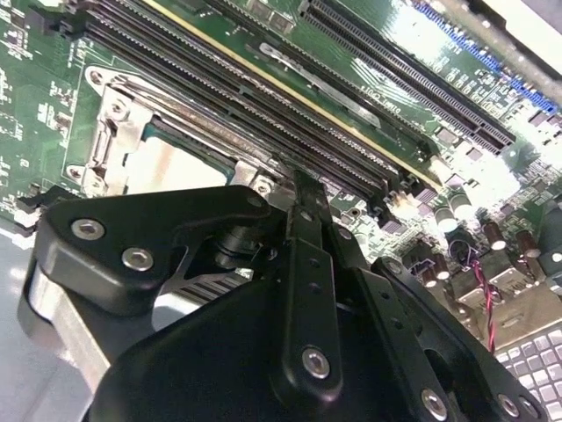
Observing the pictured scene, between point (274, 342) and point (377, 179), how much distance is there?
0.102m

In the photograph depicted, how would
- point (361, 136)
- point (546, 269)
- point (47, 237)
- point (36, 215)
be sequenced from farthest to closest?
point (36, 215), point (546, 269), point (361, 136), point (47, 237)

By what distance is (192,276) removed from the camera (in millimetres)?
100

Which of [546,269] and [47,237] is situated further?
[546,269]

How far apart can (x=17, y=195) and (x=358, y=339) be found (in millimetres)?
204

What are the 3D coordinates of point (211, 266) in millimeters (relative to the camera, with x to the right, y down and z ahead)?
(-21, 18, 106)

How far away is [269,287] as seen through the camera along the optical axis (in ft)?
0.281

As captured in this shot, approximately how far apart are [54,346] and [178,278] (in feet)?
0.103

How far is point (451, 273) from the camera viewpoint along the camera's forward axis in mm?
185

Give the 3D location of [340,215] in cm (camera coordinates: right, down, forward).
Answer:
(2.9, 0.3, 16.8)

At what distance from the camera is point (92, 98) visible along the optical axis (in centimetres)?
15.0

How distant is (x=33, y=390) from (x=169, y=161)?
0.129m

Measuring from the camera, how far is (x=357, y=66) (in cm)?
12.7

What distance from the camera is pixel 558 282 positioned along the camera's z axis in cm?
14.6

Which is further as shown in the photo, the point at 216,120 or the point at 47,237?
the point at 216,120

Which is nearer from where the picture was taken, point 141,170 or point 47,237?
point 47,237

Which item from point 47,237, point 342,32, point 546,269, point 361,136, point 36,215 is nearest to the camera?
point 47,237

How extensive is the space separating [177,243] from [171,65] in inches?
3.21

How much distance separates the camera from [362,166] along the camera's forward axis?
150mm

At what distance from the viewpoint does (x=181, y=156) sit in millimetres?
153

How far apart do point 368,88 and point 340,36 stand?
0.025 metres

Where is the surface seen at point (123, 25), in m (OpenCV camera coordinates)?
(-0.057, -0.067, 0.126)

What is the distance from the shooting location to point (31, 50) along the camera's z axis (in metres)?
0.140
